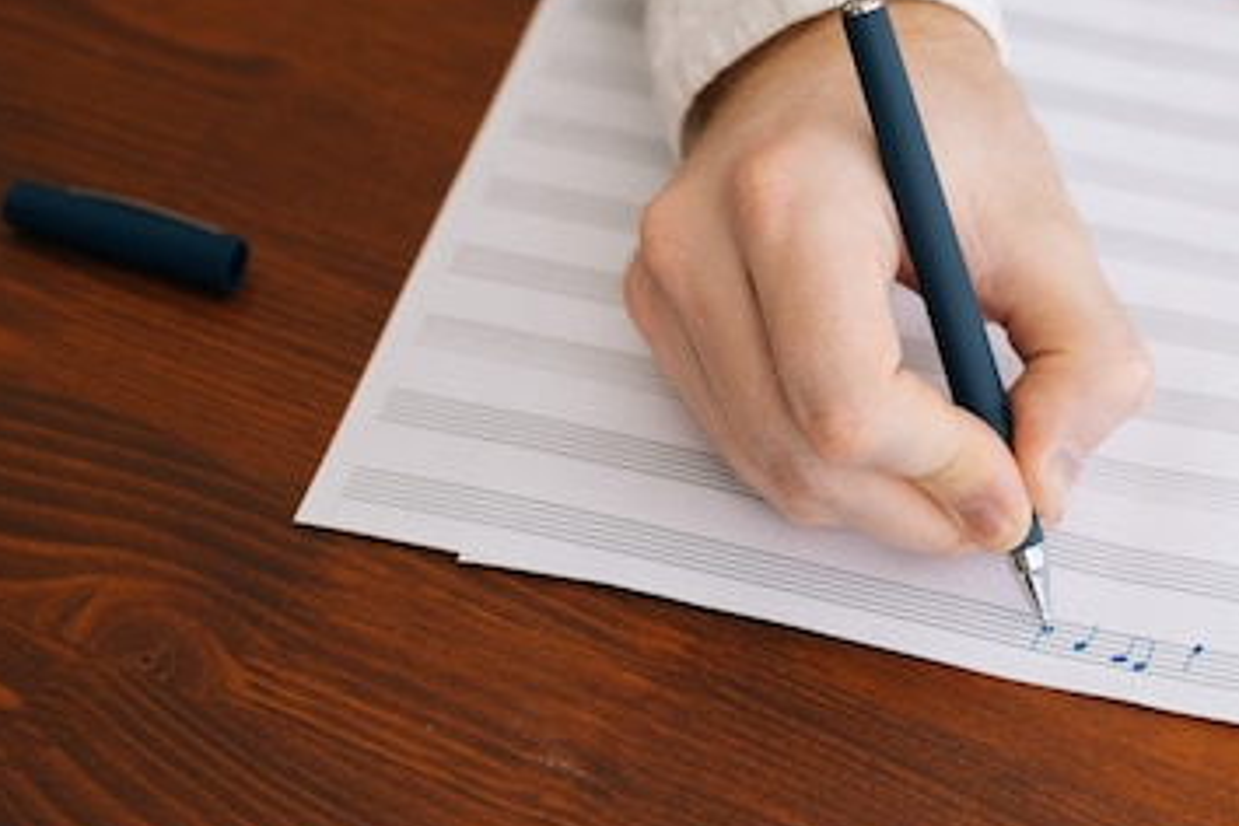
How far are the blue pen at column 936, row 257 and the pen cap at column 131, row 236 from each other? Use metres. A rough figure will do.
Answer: approximately 0.18 m
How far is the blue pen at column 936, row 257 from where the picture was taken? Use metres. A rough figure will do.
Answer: approximately 0.68 m
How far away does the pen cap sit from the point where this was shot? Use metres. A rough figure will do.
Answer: approximately 0.73 m
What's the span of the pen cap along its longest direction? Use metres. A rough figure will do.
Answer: approximately 0.05 m
